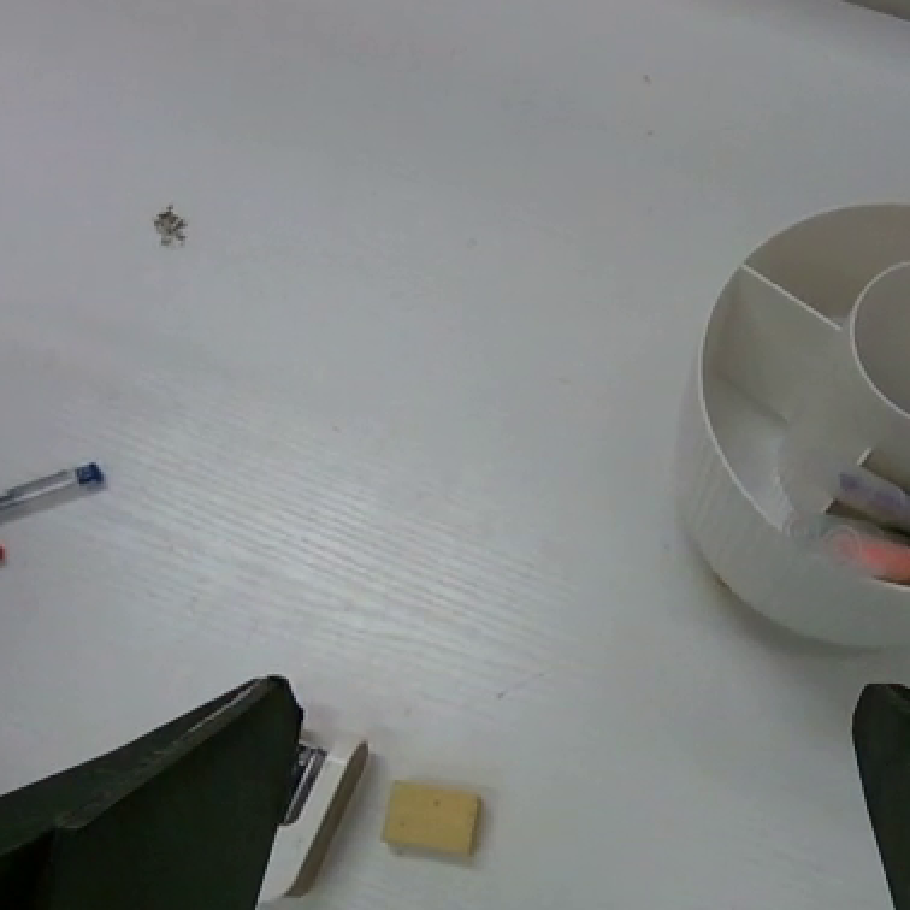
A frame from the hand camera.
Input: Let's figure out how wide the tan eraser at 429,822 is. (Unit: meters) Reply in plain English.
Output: The real-world width of the tan eraser at 429,822 is close to 0.034 m.
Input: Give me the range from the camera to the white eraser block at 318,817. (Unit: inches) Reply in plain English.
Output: Along the camera's viewing axis, the white eraser block at 318,817 is 12.9 in out.
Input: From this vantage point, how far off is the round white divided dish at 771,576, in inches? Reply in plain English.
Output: The round white divided dish at 771,576 lies at roughly 12.4 in from the camera.
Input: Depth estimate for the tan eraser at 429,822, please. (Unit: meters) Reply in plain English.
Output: The distance between the lens and the tan eraser at 429,822 is 0.341 m.
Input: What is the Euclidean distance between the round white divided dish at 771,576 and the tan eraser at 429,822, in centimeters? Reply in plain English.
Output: Taking depth into account, the round white divided dish at 771,576 and the tan eraser at 429,822 are 14.9 cm apart.
